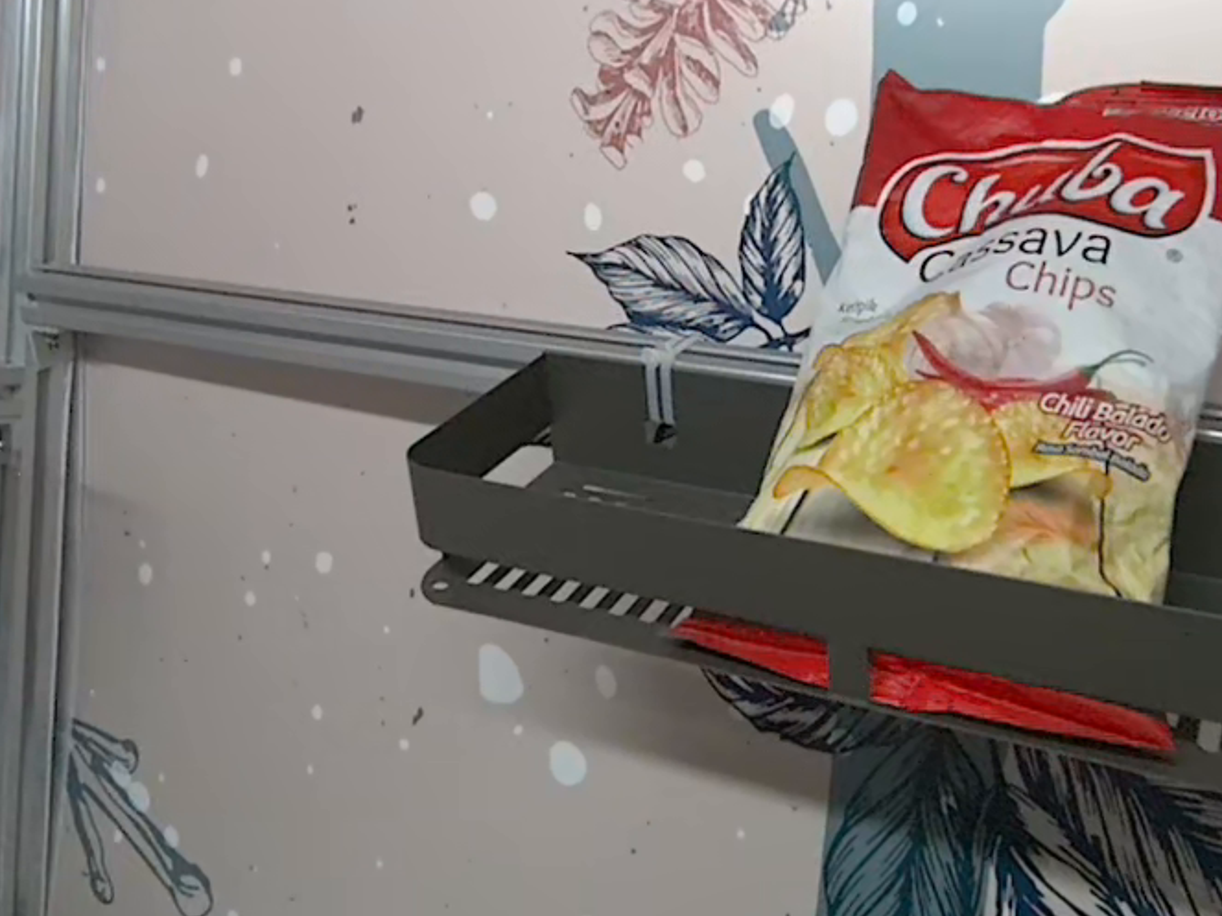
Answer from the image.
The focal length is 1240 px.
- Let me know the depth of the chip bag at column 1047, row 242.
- Somewhere near 48.6 centimetres.
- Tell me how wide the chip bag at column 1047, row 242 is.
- About 15.8 centimetres, judging by the image.
